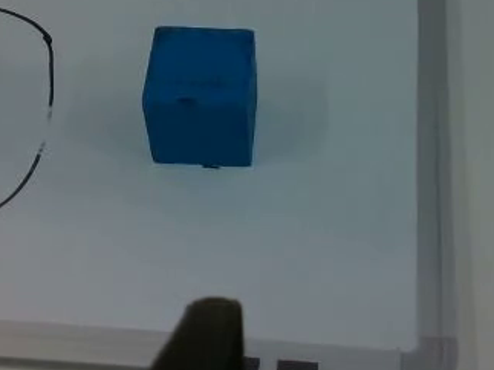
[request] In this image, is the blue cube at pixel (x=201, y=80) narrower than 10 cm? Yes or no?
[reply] yes
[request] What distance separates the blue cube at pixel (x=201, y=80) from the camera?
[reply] 43.2 cm
